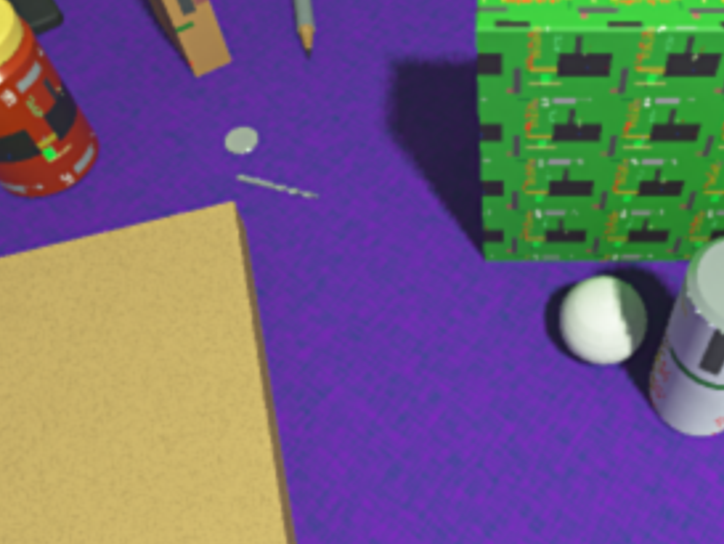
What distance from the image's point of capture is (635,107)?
40.0 cm

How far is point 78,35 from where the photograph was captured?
0.690 m

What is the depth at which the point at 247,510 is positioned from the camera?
458mm

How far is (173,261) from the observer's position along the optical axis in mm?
538

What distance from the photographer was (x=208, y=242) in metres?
0.541
